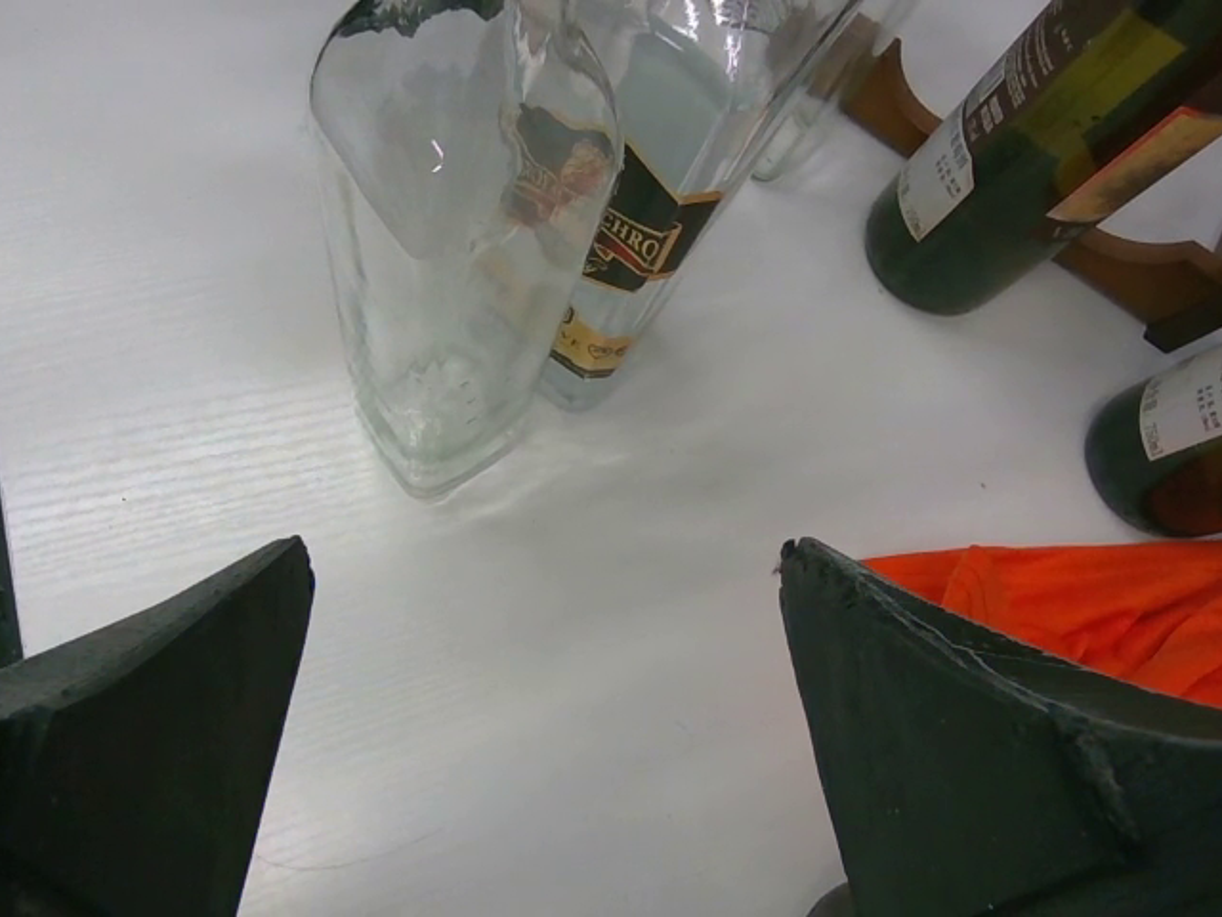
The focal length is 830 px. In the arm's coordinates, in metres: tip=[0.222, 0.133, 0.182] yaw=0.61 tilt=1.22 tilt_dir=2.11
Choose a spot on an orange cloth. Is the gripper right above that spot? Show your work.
Orange cloth: at (1221, 621)
Going straight down, the gripper lands at: (461, 652)
Offset right in the image ≈ 0.293 m
Offset up in the image ≈ 0.011 m
Image right, in the arm's axes = (cos(yaw), sin(yaw)) = (cos(0.61), sin(0.61)) = (0.820, 0.573)
Image up, in the arm's axes = (-sin(yaw), cos(yaw)) = (-0.573, 0.820)
Move = offset right × image right + offset up × image up = 0.293 × (0.820, 0.573) + 0.011 × (-0.573, 0.820) = (0.234, 0.177) m
Goal = tip + move = (0.222, 0.133) + (0.234, 0.177) = (0.456, 0.310) m
Distance to move = √(0.234² + 0.177²) = 0.293 m
Lined up (within 0.02 m)? 0.293 ≥ 0.02, so no
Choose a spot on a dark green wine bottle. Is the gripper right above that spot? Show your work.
Dark green wine bottle: at (1125, 77)
Going straight down, the gripper lands at: (461, 652)
Offset right in the image ≈ 0.195 m
Offset up in the image ≈ 0.170 m
Image right, in the arm's axes = (cos(yaw), sin(yaw)) = (cos(0.61), sin(0.61)) = (0.820, 0.573)
Image up, in the arm's axes = (-sin(yaw), cos(yaw)) = (-0.573, 0.820)
Move = offset right × image right + offset up × image up = 0.195 × (0.820, 0.573) + 0.170 × (-0.573, 0.820) = (0.062, 0.251) m
Goal = tip + move = (0.222, 0.133) + (0.062, 0.251) = (0.284, 0.384) m
Distance to move = √(0.062² + 0.251²) = 0.259 m
Lined up (within 0.02 m)? 0.259 ≥ 0.02, so no
